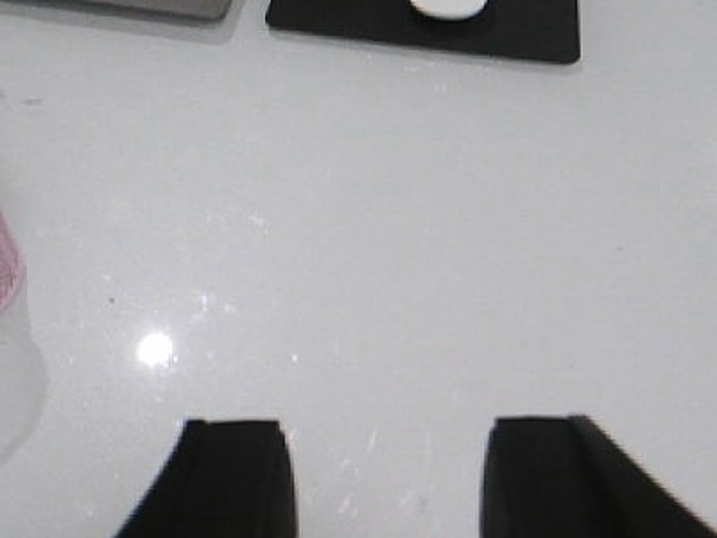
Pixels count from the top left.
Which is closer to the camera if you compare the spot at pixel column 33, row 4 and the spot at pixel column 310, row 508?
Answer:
spot at pixel column 310, row 508
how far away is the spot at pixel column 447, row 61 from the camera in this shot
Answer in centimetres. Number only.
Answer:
56.8
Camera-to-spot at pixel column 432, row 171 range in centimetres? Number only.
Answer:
50.8
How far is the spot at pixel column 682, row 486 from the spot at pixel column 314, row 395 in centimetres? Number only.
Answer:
17.0
